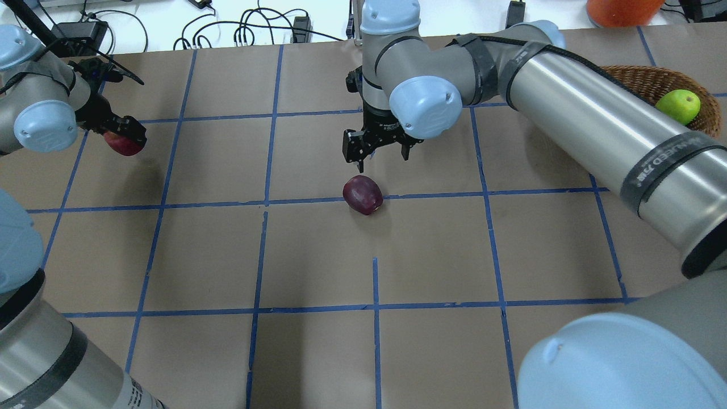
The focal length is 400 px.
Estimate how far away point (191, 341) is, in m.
0.78
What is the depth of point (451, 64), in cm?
46.3
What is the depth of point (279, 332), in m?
0.78
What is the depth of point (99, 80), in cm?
74.5
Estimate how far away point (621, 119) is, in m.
0.35
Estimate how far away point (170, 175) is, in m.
0.94
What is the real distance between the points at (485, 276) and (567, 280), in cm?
16.1
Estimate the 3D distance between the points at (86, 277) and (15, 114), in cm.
40.3
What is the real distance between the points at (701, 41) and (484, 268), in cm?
85.9
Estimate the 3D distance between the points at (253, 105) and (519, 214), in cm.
69.2
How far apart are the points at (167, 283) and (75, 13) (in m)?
1.07
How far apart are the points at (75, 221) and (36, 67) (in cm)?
42.2
